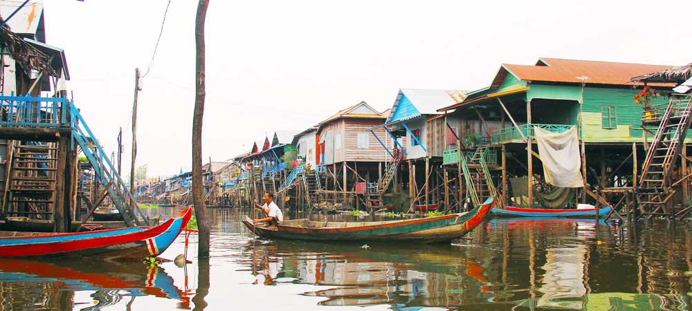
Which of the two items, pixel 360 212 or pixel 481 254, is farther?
pixel 360 212

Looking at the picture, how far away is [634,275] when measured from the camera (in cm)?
834

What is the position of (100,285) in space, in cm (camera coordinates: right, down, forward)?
(-339, 179, 796)

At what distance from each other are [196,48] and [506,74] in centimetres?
1652

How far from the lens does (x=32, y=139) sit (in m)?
11.7

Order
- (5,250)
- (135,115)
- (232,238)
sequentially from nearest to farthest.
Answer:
(5,250) < (232,238) < (135,115)

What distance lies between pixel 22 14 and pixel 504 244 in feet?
49.3

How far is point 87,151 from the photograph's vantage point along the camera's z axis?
35.7 feet

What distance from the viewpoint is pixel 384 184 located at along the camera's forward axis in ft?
103

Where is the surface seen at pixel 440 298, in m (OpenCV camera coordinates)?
(1.12, 1.71, 6.84)

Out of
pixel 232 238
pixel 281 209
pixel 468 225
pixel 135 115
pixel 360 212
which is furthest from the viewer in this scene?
pixel 281 209

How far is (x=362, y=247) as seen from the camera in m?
12.7

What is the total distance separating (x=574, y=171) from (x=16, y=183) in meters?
18.8

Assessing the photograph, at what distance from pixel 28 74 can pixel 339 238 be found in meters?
10.8

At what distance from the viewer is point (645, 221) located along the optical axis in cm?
1736

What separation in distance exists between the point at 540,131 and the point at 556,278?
14524 mm

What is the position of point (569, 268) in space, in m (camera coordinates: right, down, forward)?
(3.53, 1.79, 9.10)

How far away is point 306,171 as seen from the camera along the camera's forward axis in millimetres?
37656

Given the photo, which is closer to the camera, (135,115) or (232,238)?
(232,238)

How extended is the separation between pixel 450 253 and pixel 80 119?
771 centimetres

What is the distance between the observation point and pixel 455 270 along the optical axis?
356 inches

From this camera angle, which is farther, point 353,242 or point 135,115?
point 135,115

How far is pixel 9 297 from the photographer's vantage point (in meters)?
6.99
